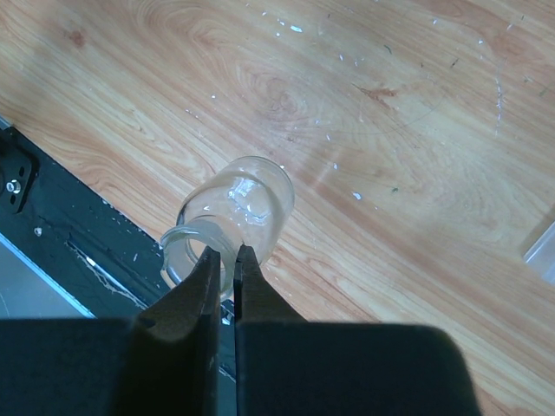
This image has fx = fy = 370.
Quick one: depth of the spot at <195, 29>? Tell me briefly. Answer: Depth: 28.2 cm.
How far does the spot at <94, 206> lie from the point of view of this shot? Tell me briefly. Answer: Roughly 34.7 cm from the viewpoint.
What's the camera's distance to the spot at <189, 394>? Tell me briefly. Answer: Around 5.8 cm.
How far away does the spot at <63, 133> sit from the point where this was shot? Answer in a sentence. Answer: The camera is 34.0 cm from the spot at <63, 133>.
